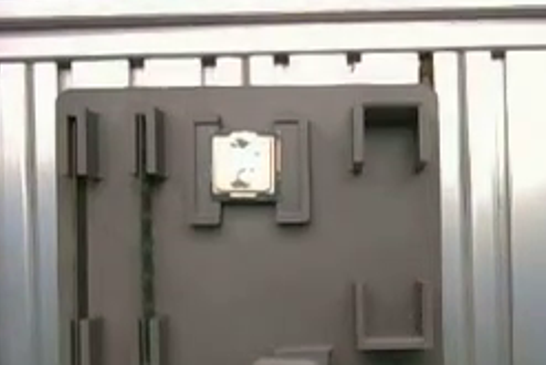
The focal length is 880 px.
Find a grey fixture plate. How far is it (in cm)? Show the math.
Position in the image: (253, 288)
Edge pixels: (62, 290), (438, 284)
Size in pixels = √((438 − 62)² + (290 − 284)²) = 376 px
Physical size ≈ 20.0 cm
Depth = focal length × physical size / size in pixels = 880 × 20.0 / 376 = 46.8 cm
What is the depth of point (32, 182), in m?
0.475
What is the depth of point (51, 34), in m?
0.477
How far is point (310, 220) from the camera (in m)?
0.470
